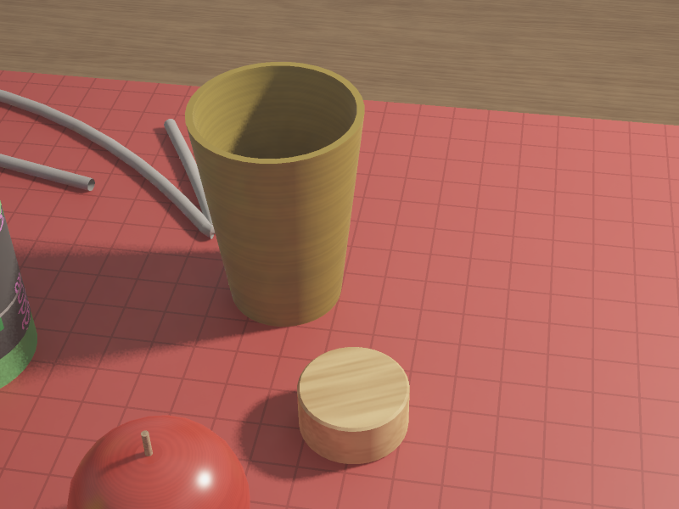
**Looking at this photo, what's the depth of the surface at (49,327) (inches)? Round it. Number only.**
19

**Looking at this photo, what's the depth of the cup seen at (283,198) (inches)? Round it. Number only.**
17

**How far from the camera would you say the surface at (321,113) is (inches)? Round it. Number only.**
19

